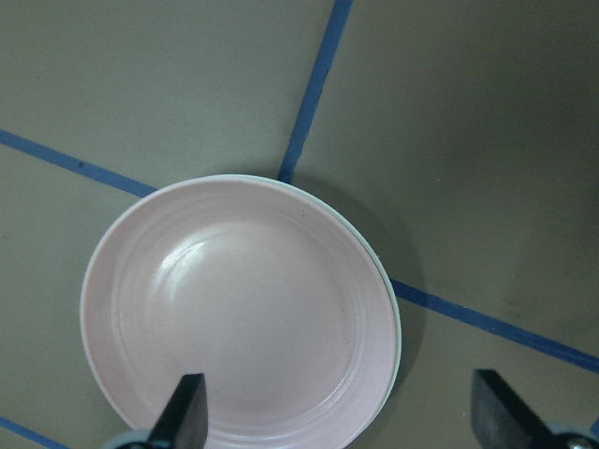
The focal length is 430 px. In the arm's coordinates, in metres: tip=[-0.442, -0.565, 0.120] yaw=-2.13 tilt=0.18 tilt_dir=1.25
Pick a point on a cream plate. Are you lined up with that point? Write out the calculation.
Cream plate: at (231, 278)
Spot straight below the gripper: (354, 290)
Gap right in the picture ≈ -0.083 m
Gap up in the picture ≈ 0.002 m
Picture right, in the arm's axes = (cos(yaw), sin(yaw)) = (cos(-2.13), sin(-2.13)) = (-0.531, -0.848)
Picture up, in the arm's axes = (-sin(yaw), cos(yaw)) = (0.848, -0.531)
Move = gap right · picture right + gap up · picture up = -0.083 · (-0.531, -0.848) + 0.002 · (0.848, -0.531) = (0.046, 0.069) m
New position = tip + move = (-0.442, -0.565) + (0.046, 0.069) = (-0.396, -0.496) m
Distance to move = √(0.046² + 0.069²) = 0.083 m
Lined up (within 0.02 m)? 0.083 ≥ 0.02, so no
